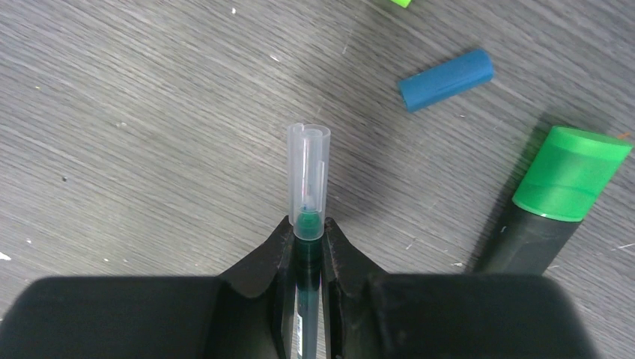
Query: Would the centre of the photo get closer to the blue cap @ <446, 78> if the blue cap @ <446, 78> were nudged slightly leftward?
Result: Yes
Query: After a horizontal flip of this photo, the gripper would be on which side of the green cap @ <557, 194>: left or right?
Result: Right
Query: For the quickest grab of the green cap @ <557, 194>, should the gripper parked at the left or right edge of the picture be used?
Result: Right
